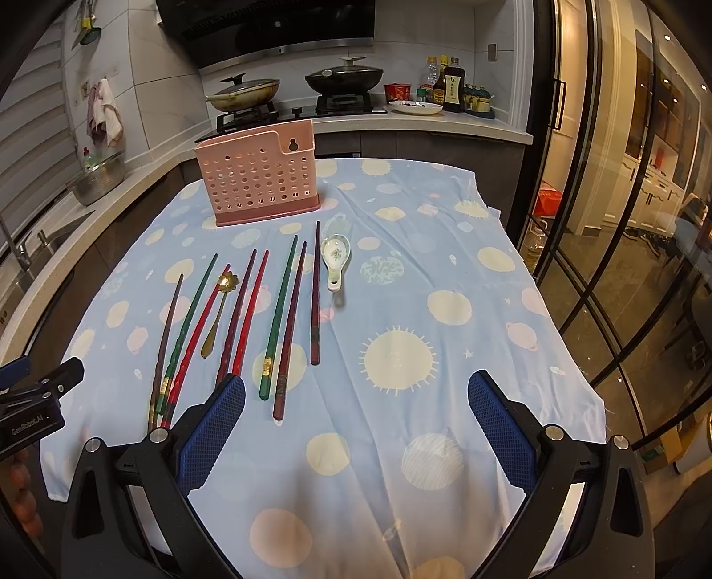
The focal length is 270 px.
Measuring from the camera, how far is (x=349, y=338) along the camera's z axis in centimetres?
25.8

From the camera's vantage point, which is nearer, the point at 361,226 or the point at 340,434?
the point at 340,434

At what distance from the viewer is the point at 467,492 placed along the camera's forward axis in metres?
0.155

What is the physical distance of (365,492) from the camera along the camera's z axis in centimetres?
16.2

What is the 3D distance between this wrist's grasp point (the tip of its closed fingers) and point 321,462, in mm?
102

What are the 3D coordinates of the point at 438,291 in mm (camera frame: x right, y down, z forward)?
(89, -9, 296)

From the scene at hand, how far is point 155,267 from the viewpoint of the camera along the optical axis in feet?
1.158

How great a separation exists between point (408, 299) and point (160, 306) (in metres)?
0.311

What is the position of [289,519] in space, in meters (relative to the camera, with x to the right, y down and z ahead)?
(-0.049, 0.157, 0.147)

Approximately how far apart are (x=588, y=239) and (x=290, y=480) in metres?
2.610

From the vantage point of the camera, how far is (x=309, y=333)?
0.264 meters

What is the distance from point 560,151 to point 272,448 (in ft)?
7.224

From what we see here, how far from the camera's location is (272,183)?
38.5cm

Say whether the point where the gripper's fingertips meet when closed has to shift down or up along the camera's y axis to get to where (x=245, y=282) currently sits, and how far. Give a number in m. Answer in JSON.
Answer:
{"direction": "up", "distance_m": 0.058}

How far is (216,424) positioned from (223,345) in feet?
0.633

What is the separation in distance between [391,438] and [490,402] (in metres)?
0.124

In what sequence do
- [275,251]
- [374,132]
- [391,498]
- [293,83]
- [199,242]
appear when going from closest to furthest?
1. [391,498]
2. [275,251]
3. [199,242]
4. [374,132]
5. [293,83]

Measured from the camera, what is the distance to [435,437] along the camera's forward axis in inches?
7.44

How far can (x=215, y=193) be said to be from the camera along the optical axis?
0.381m

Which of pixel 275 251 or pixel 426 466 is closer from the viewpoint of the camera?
pixel 426 466

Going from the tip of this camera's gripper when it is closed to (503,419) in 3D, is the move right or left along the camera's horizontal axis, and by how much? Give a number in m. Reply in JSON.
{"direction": "right", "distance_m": 0.049}

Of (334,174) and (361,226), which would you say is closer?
(361,226)

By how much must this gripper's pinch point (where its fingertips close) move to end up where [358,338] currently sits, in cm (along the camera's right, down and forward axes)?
(0.0, 0.0, 13.0)

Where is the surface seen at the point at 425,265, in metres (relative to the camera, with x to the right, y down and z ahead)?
(0.083, -0.042, 0.328)

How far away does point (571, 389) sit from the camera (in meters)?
0.201

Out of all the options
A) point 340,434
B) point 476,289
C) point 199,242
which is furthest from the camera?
point 199,242

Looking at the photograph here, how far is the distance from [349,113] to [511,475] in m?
1.039
